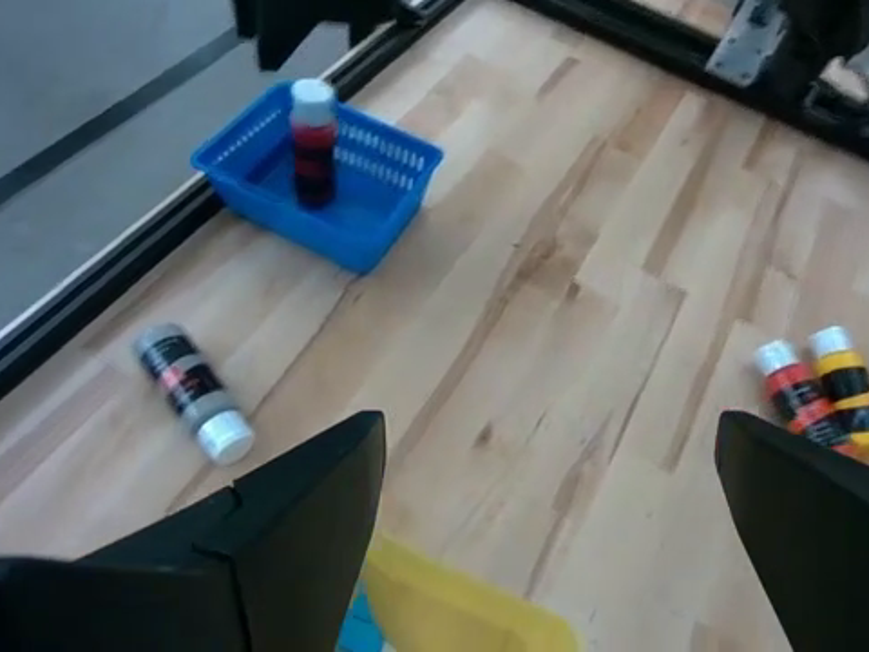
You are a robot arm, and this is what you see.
Q: how far the red paint bottle at [310, 147] from gripper fingers
Reply in plain English.
A: Estimated at 38.5 cm.
